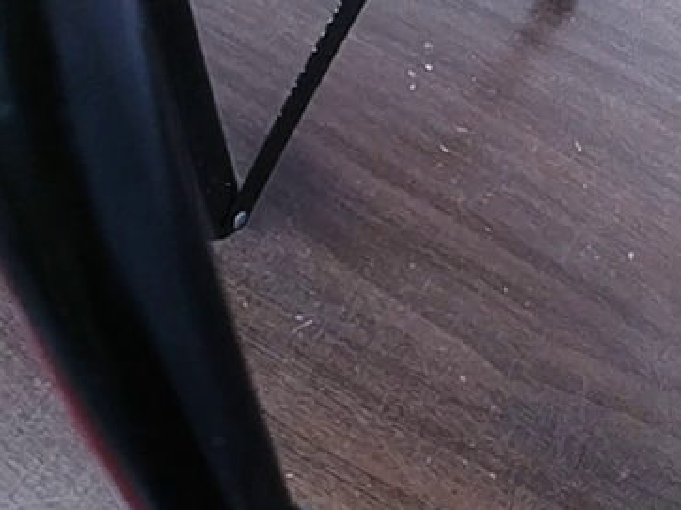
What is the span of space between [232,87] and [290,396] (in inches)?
4.90

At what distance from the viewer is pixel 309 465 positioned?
192mm

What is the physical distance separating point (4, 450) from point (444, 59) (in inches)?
8.89

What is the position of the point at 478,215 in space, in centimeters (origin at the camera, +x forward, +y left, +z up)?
(22.7, -5.0, 1.4)

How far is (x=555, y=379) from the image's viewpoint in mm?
204

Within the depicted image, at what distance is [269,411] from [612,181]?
15.5 centimetres

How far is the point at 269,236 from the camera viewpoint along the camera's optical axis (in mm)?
223

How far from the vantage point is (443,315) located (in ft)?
0.697

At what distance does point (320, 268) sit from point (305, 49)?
97mm

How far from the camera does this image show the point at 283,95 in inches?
9.70

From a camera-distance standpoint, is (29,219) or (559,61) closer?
(29,219)

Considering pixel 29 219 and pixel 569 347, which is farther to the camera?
pixel 569 347

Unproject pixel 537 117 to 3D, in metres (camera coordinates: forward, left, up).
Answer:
(0.245, -0.079, 0.055)

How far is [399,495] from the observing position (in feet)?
0.619

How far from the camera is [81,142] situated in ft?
0.106

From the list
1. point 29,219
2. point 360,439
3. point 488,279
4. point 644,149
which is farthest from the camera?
point 644,149

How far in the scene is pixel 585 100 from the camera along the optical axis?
0.249 metres

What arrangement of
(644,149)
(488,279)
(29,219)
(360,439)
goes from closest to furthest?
(29,219) < (360,439) < (488,279) < (644,149)

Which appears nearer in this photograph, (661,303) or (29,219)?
(29,219)

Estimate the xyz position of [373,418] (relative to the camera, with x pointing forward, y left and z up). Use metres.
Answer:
(0.198, -0.011, -0.052)

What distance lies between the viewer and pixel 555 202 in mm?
230

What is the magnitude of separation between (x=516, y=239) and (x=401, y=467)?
0.294 ft

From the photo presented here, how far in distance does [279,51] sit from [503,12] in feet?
0.336
